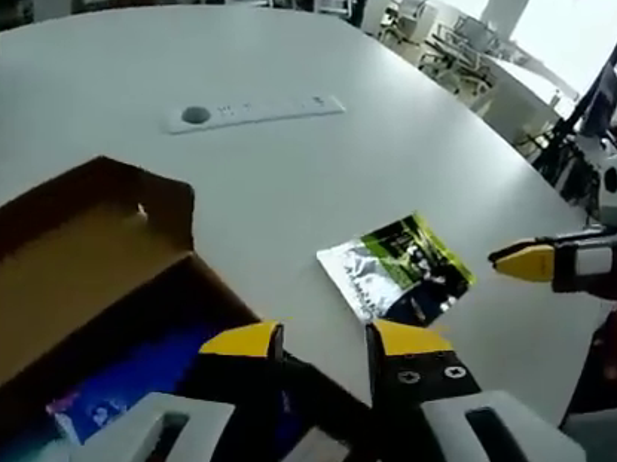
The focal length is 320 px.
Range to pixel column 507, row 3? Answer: around 119.5 inches
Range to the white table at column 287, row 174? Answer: around 14.6 inches
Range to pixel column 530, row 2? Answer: around 108.9 inches
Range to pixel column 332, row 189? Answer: around 14.8 inches
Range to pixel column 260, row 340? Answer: around 3.8 inches
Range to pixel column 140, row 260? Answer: around 6.9 inches
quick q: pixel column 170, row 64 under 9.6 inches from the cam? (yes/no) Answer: no
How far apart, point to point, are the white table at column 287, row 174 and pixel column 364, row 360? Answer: around 8.9 inches
